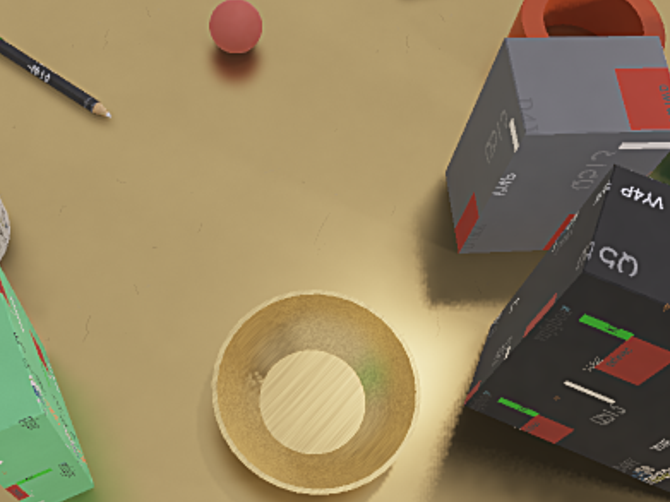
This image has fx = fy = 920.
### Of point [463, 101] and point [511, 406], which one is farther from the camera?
point [463, 101]

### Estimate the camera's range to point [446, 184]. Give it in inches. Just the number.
26.2

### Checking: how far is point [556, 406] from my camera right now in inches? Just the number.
21.3

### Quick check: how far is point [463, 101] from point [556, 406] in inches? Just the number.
10.2

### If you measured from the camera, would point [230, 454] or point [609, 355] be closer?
point [609, 355]

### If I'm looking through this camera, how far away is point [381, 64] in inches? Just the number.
27.7

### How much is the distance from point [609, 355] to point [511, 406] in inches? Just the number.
4.8

